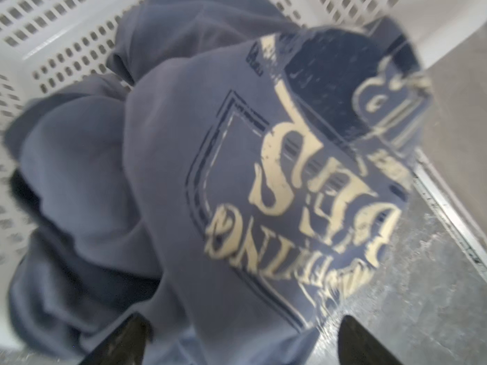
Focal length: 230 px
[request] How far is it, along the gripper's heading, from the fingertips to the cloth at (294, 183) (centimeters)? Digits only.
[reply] 3.1
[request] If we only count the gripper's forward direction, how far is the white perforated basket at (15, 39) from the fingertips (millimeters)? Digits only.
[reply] 188
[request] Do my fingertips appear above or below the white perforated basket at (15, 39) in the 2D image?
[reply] below
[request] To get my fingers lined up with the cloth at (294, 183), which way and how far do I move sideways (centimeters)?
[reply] 2.3 to the right
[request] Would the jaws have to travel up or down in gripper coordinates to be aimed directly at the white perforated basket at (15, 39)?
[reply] up
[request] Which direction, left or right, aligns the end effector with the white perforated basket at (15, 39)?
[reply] left
